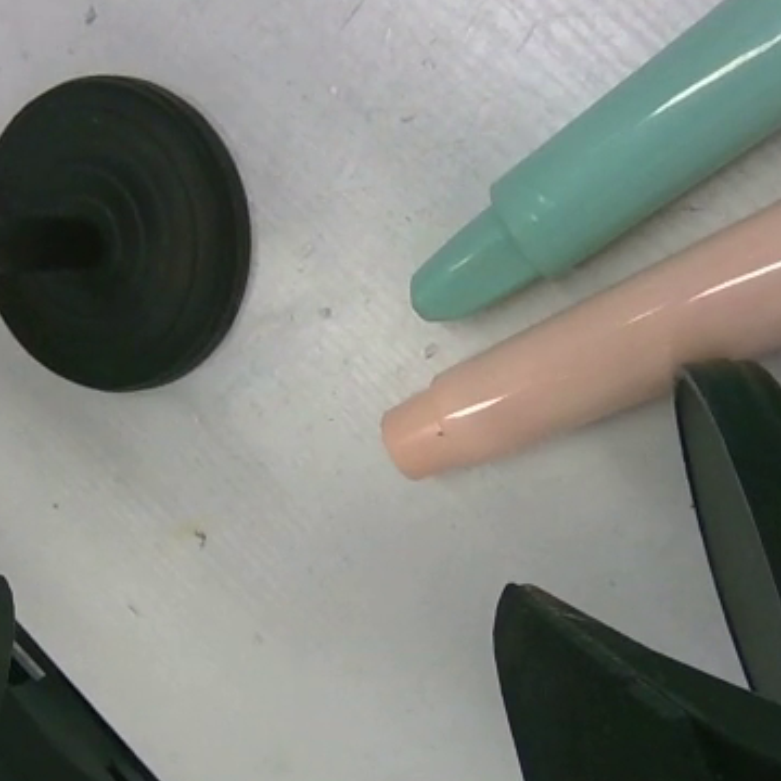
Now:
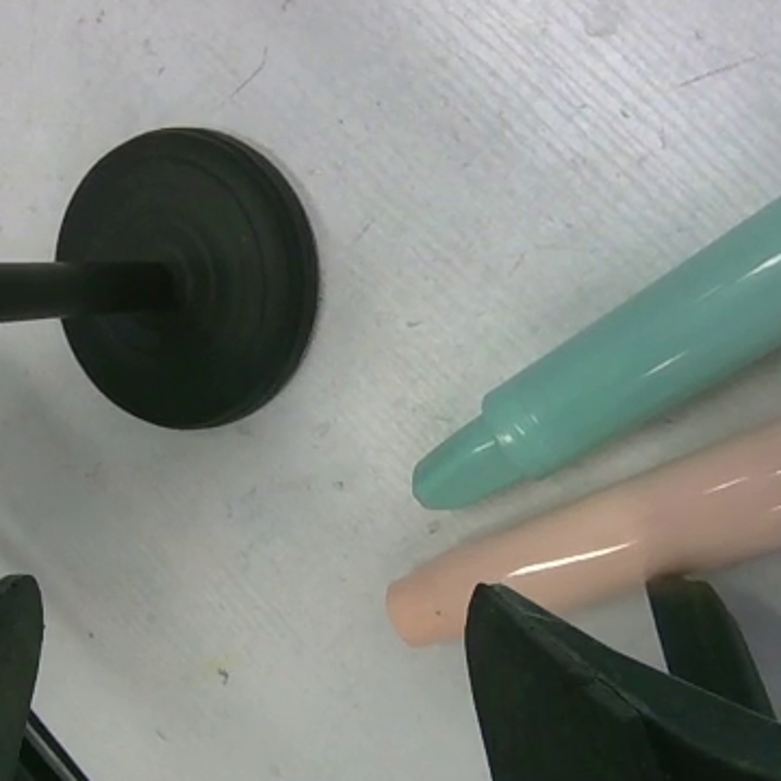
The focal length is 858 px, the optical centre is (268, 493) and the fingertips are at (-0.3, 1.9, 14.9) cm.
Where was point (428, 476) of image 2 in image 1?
[428, 286]
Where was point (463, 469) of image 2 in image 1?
[468, 273]
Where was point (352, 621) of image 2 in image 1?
[342, 465]
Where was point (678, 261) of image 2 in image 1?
[702, 15]
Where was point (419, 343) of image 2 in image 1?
[415, 141]
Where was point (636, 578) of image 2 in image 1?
[665, 377]
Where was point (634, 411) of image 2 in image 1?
[662, 185]
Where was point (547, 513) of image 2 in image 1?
[563, 317]
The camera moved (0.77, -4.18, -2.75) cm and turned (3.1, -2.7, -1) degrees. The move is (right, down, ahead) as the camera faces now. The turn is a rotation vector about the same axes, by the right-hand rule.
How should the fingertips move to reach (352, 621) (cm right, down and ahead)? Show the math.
Same point in image 1: (342, 465)
Lens distortion: small
With the camera's turn undone = (342, 465) rotated by (-3.1, 2.7, 1) degrees = (383, 513)
Disparity in y = 513 - 621 = -108 px
Pixels from centre = 513 - 493 = 20 px
Depth = (focal length · move down - pixels from centre · move ahead) / disparity = (858 · (-4.18) - 20 · (-2.75)) / (-108) = (-3586.44 - (-55)) / (-108) = -3531.44 / (-108) = 32.7 cm
Right of the camera = (x - centre x) · depth / focal length = (352 - 268) · 32.7 / 858 = 3.2 cm
Down from the camera = (y - centre y) · depth / focal length = (621 - 493) · 32.7 / 858 = 4.9 cm
From the fingertips = (right, down, depth) - fingertips = (3.2, 4.9, 32.7) - (-0.3, 1.9, 14.9) = (3.5, 3.0, 17.8) cm
Would the fingertips close on that exact spot? no
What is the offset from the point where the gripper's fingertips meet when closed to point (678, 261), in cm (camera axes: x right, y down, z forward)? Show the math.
Same point in image 1: (702, 15)
Lens distortion: small
With the camera's turn undone = (702, 15) rotated by (-3.1, 2.7, 1) degrees = (749, 71)
Disparity in y = 71 - 261 = -190 px
Pixels from centre = 71 - 493 = -422 px
Depth = (focal length · move down - pixels from centre · move ahead) / disparity = (858 · (-4.18) - (-422) · (-2.75)) / (-190) = (-3586.44 - 1160.5) / (-190) = -4746.94 / (-190) = 25.0 cm
Right of the camera ≈ 12.1 cm
Down from the camera ≈ -6.8 cm
From the fingertips = (right, down, depth) - fingertips = (12.1, -6.8, 25.0) - (-0.3, 1.9, 14.9) = (12.4, -8.7, 10.1) cm
Would the fingertips close on that exact spot? no
